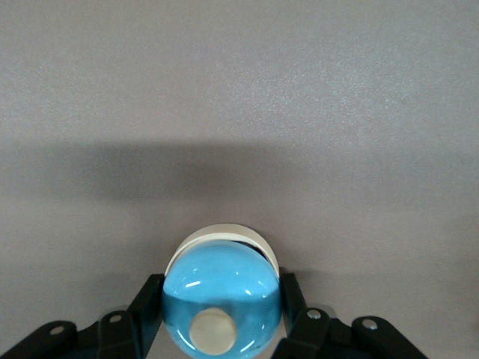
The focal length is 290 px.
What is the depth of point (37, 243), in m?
0.158
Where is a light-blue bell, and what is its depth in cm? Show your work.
Pixel: (221, 295)
Opposite edges: (163, 291), (279, 291)
Apparent size = 279 - 163 = 116 px
Real size ≈ 5.2 cm
Depth = focal length × real size / apparent size = 290 × 5.2 / 116 = 13.0 cm
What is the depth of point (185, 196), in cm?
15.0
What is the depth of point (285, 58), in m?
0.136
